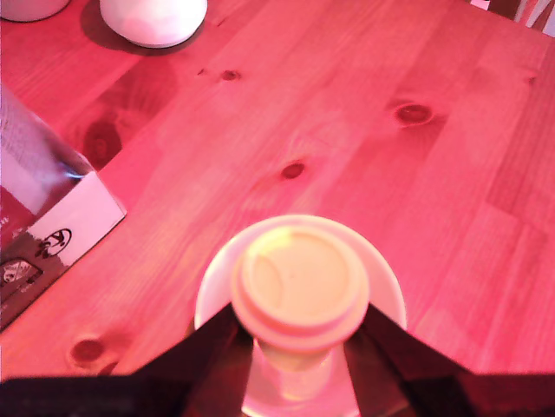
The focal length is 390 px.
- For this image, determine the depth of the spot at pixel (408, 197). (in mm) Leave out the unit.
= 268
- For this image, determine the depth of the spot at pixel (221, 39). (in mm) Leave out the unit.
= 329
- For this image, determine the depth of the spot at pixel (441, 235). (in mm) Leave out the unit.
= 256
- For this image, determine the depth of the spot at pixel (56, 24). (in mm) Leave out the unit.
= 328
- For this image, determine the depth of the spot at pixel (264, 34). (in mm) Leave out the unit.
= 334
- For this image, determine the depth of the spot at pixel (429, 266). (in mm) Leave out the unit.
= 246
